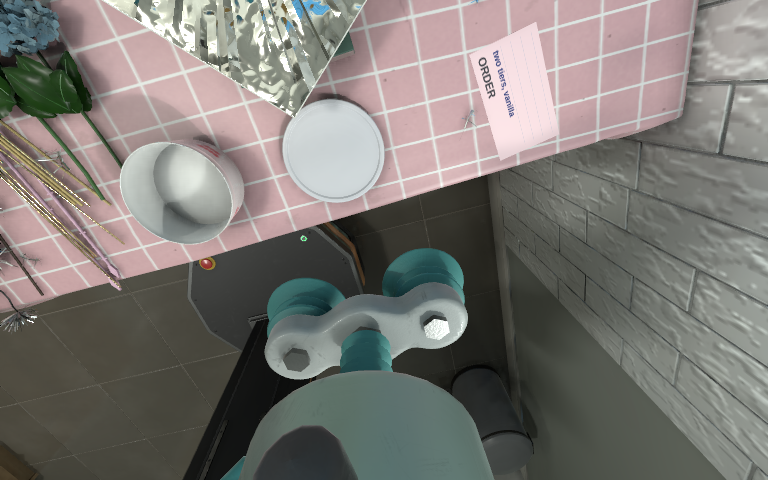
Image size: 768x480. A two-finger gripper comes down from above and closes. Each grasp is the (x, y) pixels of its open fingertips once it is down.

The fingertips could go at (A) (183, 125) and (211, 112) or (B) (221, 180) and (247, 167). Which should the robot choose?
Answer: B

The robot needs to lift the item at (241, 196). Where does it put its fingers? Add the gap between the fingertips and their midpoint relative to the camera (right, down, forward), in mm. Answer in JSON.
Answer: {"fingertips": [[215, 170], [241, 159]], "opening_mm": 34, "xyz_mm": [-176, -85, 367]}

